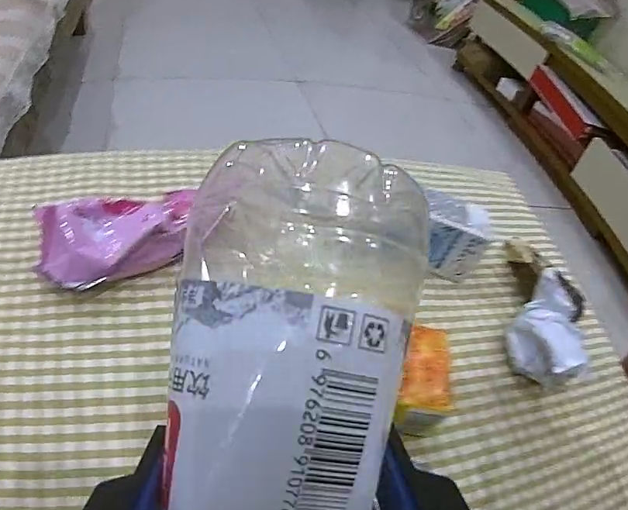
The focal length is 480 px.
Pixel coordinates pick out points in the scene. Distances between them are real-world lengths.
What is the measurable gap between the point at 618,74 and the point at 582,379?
167.8cm

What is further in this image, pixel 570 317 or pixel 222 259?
pixel 570 317

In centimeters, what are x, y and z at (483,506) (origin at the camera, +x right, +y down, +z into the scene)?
(10.8, 15.0, 25.1)

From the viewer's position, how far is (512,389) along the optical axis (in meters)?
0.317

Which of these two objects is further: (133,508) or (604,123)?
(604,123)

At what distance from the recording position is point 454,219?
345mm

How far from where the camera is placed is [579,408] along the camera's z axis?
320 millimetres

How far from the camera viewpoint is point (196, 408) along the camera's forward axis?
0.092 metres

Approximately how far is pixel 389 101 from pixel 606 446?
1.481m

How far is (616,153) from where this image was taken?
124.3cm

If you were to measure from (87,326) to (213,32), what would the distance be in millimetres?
1773

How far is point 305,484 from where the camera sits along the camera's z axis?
88 millimetres

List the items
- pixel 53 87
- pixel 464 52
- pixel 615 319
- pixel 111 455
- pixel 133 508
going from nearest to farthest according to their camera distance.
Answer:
pixel 133 508 → pixel 111 455 → pixel 615 319 → pixel 53 87 → pixel 464 52

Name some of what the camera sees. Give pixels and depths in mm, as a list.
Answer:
- empty plastic bottle [296, 373]: 92 mm

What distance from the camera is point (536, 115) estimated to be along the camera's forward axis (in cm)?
160.3

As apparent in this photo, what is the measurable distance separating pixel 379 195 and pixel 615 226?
1468 millimetres

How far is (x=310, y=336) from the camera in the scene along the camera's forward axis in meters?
0.093

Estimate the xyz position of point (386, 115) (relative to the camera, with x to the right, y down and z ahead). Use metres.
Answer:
(0.243, -0.465, 1.530)
